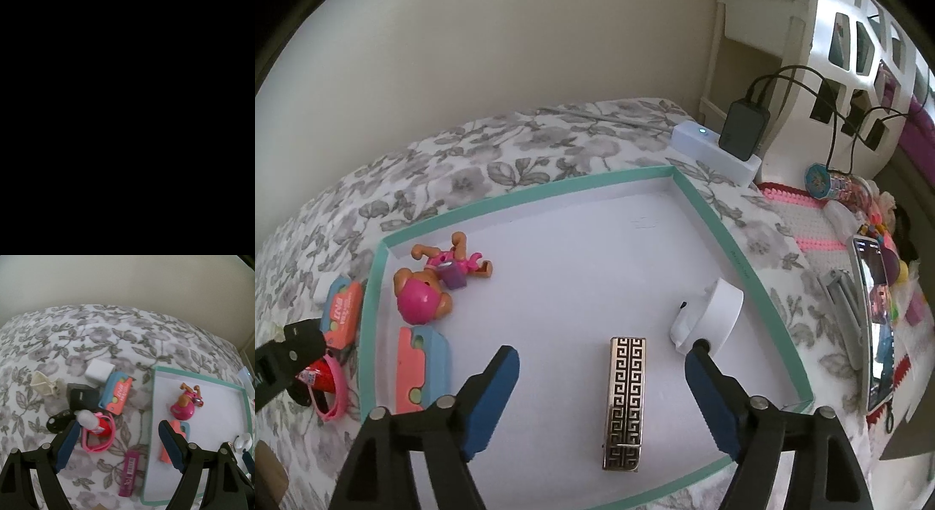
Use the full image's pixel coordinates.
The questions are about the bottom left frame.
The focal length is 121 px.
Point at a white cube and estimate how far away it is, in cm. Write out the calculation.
Pixel: (99, 371)
Opposite edges: (93, 382), (104, 361)
Size in pixels = sqrt((104 - 93)^2 + (382 - 361)^2) = 24 px
Physical size: about 4.3 cm
Distance from the camera = focal length * physical size / size in pixels = 121 * 4.3 / 24 = 21.7 cm
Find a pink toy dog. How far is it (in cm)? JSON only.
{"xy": [184, 407], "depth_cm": 16.7}
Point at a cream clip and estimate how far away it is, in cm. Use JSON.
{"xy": [44, 383], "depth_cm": 17.3}
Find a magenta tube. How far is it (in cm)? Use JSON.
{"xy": [128, 470], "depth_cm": 15.1}
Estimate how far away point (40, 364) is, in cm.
24.9
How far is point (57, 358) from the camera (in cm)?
25.6
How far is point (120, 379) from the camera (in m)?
0.199
